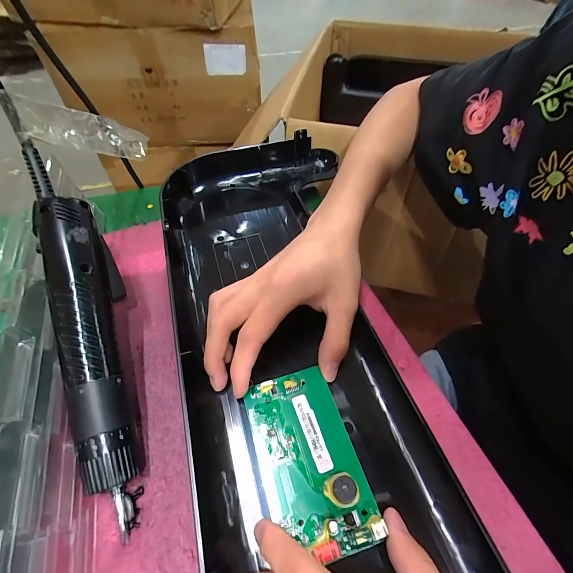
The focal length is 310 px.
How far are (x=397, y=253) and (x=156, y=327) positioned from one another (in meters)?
0.39

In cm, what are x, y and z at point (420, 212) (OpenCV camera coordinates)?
(19.5, -10.7, 45.9)

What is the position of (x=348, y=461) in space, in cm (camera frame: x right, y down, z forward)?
(3.9, 11.0, 19.9)

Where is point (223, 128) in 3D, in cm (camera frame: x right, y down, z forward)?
(-18.4, -46.2, 91.9)

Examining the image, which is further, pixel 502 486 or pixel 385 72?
pixel 385 72

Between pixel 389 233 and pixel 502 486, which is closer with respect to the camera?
pixel 502 486

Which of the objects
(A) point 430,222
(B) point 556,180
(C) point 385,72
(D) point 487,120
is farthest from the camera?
(C) point 385,72

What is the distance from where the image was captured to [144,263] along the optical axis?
0.32m

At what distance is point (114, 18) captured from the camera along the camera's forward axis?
29.36 inches

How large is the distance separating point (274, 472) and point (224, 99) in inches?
36.10

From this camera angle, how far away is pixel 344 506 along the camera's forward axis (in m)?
0.18

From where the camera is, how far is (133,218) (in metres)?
0.37

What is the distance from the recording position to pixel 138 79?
80.5 centimetres

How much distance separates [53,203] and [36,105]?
7.4 centimetres

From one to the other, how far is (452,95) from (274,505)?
36.4 centimetres

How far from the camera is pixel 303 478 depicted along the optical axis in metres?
0.19

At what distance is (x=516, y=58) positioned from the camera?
249mm

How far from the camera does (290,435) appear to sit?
20.8 cm

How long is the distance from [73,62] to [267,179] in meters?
0.75

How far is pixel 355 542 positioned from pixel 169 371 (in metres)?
0.17

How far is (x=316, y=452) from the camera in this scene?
201 millimetres

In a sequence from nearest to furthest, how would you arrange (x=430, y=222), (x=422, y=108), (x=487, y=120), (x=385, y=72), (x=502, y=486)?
1. (x=502, y=486)
2. (x=487, y=120)
3. (x=422, y=108)
4. (x=430, y=222)
5. (x=385, y=72)
